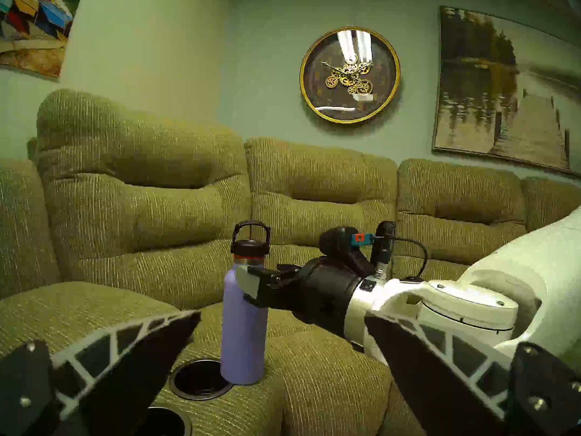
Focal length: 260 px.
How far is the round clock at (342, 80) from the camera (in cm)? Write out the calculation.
True size: about 58.6 cm
Edges: (313, 110), (385, 39)
Size in pixels = sqrt((385 - 313)^2 + (110 - 39)^2) = 101 px
Distance = focal length * true size / size in pixels = 260 * 58.6 / 101 = 150.9 cm
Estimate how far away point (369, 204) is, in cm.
117.1
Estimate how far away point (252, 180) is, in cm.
108.9
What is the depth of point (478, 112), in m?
1.282
